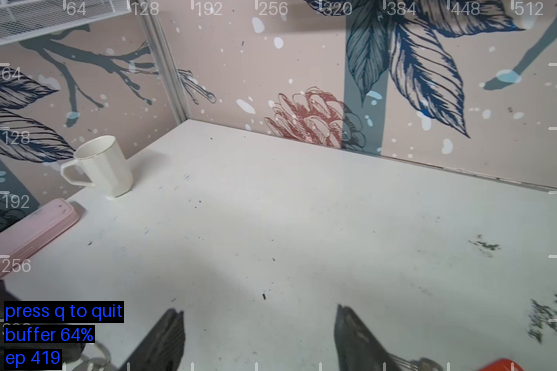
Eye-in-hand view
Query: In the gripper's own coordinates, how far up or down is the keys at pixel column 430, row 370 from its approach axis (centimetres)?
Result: down 20.0 cm
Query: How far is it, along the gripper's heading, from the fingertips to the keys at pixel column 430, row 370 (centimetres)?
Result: 8.7 cm
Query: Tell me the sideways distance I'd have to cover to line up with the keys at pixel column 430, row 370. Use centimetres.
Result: right 17.5 cm
